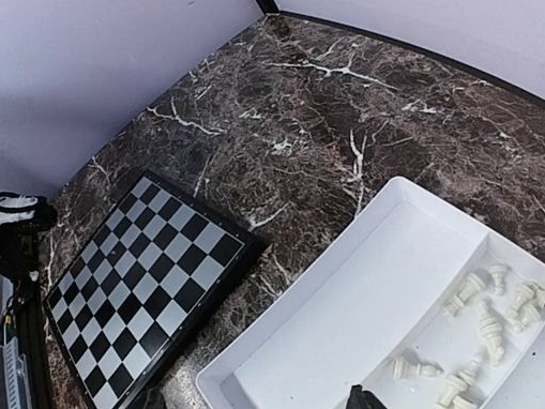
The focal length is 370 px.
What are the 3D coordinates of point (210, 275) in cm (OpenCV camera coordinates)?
(-6.6, 7.5, 38.0)

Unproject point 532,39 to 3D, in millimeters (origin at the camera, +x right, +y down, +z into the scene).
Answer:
(293, -189, 314)

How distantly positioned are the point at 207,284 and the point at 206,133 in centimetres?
28.0

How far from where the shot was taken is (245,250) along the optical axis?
380 mm

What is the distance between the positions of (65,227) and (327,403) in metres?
0.571

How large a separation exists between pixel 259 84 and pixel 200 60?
28.8 centimetres

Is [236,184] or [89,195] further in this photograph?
[89,195]

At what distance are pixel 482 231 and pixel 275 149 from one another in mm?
283

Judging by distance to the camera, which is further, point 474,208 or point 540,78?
point 540,78

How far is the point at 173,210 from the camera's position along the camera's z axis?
1.538 ft

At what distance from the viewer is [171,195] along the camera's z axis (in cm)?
48.9

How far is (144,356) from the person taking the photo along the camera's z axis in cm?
35.5

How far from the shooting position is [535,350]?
217 mm

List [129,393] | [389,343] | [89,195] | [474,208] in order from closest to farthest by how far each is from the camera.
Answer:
1. [389,343]
2. [474,208]
3. [129,393]
4. [89,195]

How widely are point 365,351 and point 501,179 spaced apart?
0.212 m

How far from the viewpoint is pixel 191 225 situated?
438mm

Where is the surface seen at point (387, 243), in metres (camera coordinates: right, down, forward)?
(0.107, 0.036, 0.330)

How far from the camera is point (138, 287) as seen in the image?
416mm

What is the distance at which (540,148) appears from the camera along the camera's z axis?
0.310 m

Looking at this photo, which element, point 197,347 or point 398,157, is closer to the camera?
point 197,347

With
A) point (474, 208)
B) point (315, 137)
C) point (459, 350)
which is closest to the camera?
point (459, 350)

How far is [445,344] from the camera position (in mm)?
255

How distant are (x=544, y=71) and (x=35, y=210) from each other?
24.55 inches
